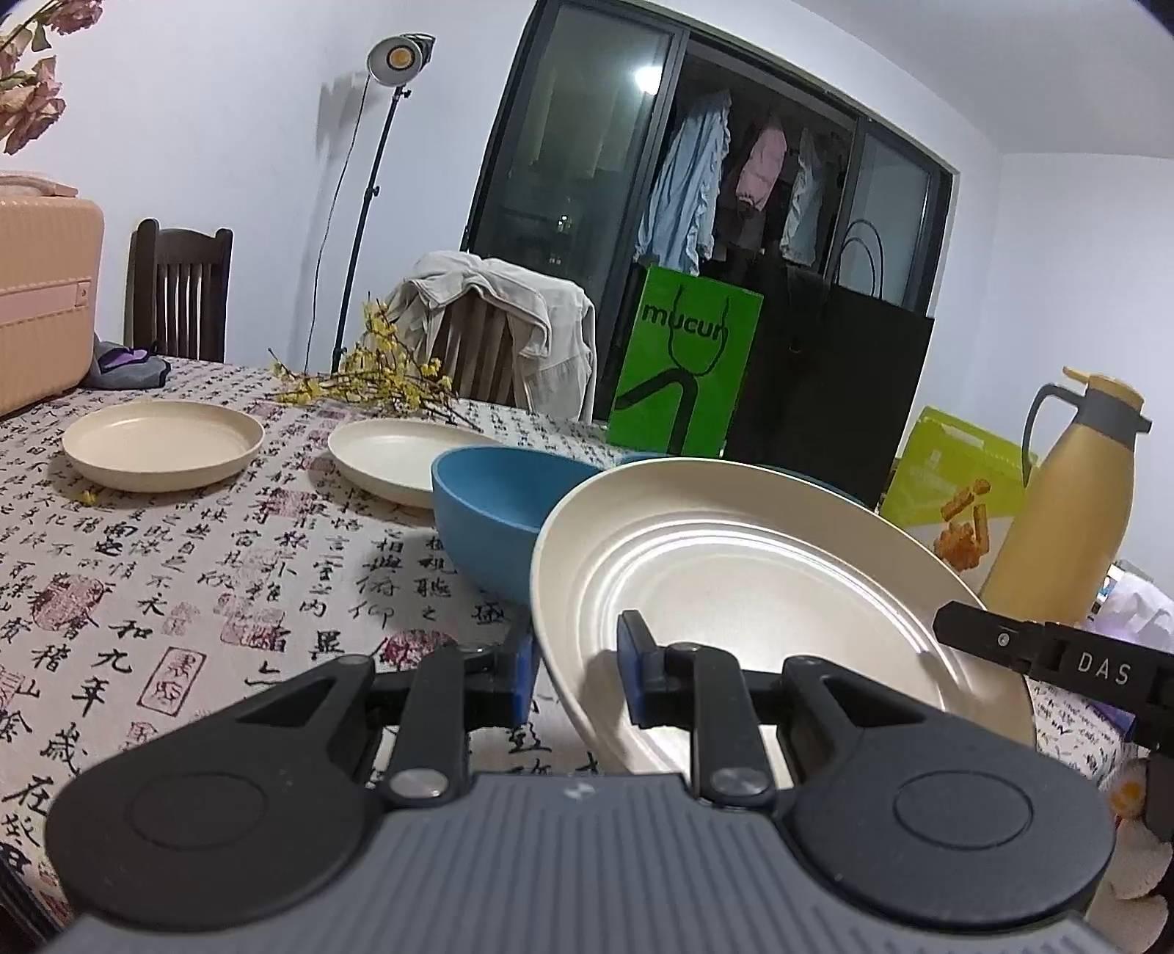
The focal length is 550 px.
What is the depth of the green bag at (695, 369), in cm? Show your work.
Physical size ~ 17.7 cm
Edge pixels: (625, 352), (741, 381)
Size in the image = sqrt((741 - 625)**2 + (381 - 352)**2) = 120 px
Distance = focal length * physical size / size in the image = 550 * 17.7 / 120 = 81.1 cm
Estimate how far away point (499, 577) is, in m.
0.31
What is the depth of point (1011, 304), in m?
2.46
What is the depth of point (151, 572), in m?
0.26
